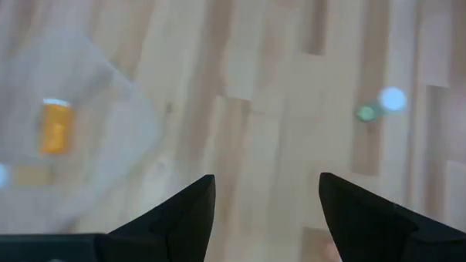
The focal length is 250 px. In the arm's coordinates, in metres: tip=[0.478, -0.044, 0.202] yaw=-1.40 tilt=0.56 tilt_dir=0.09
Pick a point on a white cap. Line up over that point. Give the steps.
White cap: pixel (392, 99)
Going straight down, the gripper lands at: (243, 191)
Error right in the picture: about 0.159 m
Error up in the picture: about 0.097 m
Picture right, in the arm's axes = (cos(yaw), sin(yaw)) = (cos(-1.40), sin(-1.40)) = (0.170, -0.985)
Picture up, in the arm's axes = (-sin(yaw), cos(yaw)) = (0.985, 0.170)
Move = error right * picture right + error up * picture up = 0.159 * (0.170, -0.985) + 0.097 * (0.985, 0.170) = (0.123, -0.140) m
New position = tip + move = (0.478, -0.044) + (0.123, -0.140) = (0.601, -0.184) m
Length of the move = sqrt(0.123^2 + (-0.140)^2) = 0.186 m
Lined up already (within 0.02 m)? 0.186 >= 0.02, so no
